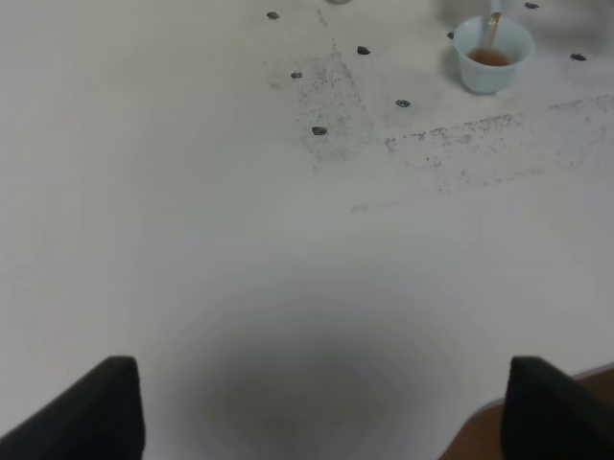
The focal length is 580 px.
The range from the camera to the point at (494,351) is 34 cm.
Along the camera's viewing axis, the point at (211,359) is 34 cm out.
Seen from the camera, of the point at (545,145) and the point at (574,377) the further one is the point at (545,145).
The direct distance between the point at (494,351) and the point at (337,218) works out to 13 cm.
